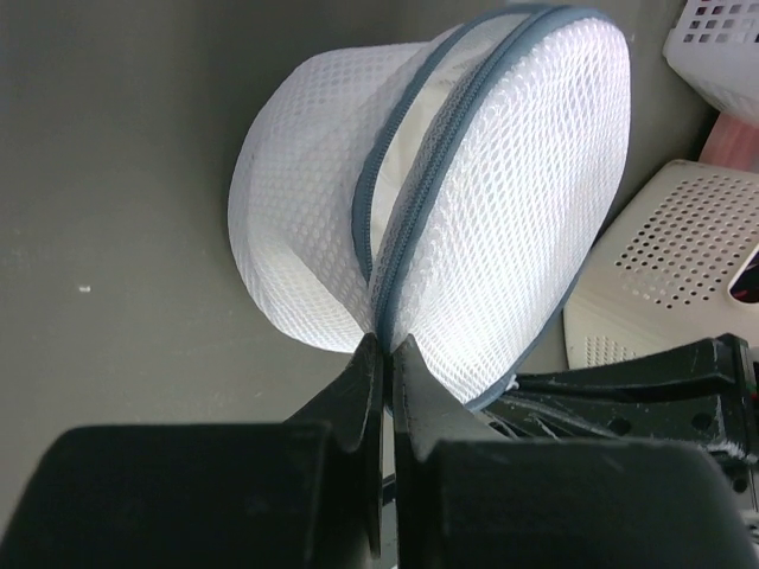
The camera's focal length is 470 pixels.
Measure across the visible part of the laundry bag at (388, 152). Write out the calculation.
True size ≈ 16.1 cm
Opposite edges: (267, 104), (595, 234)
Apparent size = √((595 − 267)² + (234 − 104)²) = 353 px
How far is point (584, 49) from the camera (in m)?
0.144
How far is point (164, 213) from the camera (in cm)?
19.8
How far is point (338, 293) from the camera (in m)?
0.158
